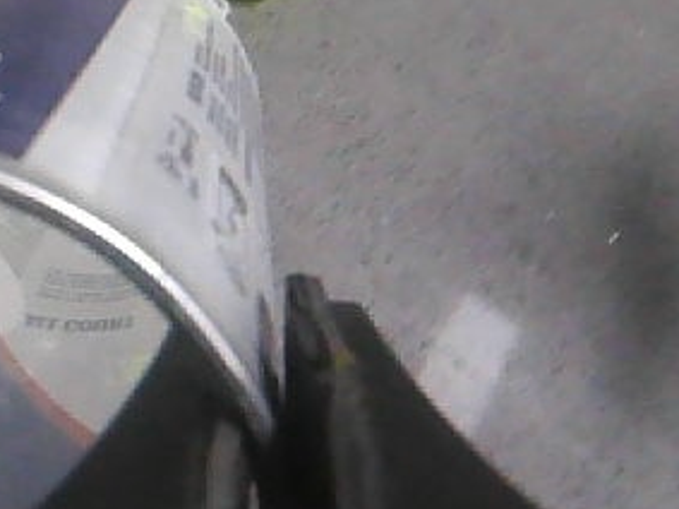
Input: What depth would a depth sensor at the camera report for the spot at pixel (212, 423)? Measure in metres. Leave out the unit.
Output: 0.093
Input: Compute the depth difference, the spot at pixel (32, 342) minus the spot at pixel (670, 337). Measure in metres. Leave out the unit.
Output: -0.363
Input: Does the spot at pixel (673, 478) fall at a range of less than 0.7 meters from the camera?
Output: yep
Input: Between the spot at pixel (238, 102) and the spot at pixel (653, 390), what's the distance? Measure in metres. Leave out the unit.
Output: 0.377
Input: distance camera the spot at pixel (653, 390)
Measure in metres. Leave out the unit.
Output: 0.506
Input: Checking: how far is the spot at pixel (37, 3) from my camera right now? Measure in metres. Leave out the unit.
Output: 0.142
